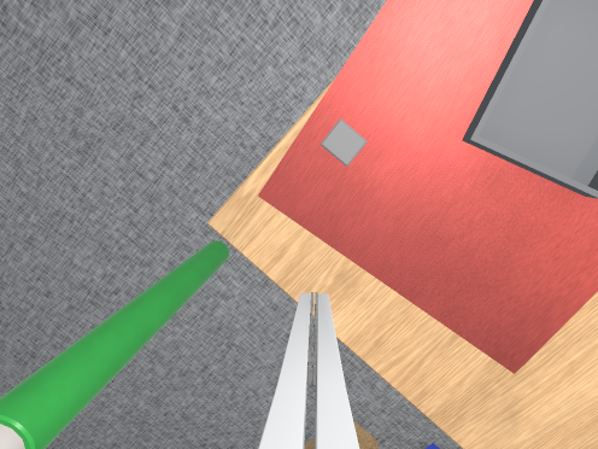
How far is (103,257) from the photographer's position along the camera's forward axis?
125.8 centimetres

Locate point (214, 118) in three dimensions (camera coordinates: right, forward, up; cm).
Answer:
(-27.9, 111.2, 34.9)

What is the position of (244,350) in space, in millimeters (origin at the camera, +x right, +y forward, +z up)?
(-212, 1289, -502)

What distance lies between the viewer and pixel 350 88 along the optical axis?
31.4 cm

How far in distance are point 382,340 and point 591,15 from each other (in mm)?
373

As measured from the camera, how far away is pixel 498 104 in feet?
0.987

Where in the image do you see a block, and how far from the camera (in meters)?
(344, 143), 0.286 meters

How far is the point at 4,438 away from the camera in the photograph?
404 millimetres

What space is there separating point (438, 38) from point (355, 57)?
0.078 metres

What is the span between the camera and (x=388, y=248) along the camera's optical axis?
1.127ft

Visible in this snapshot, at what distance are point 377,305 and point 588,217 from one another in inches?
9.31

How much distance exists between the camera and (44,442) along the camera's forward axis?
0.436 metres

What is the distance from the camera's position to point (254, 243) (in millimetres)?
357

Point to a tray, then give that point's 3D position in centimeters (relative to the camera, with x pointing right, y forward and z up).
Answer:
[582,79], at (26.6, 28.9, 13.5)

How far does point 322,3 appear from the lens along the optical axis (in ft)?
3.303

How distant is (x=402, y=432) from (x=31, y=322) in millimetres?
1558
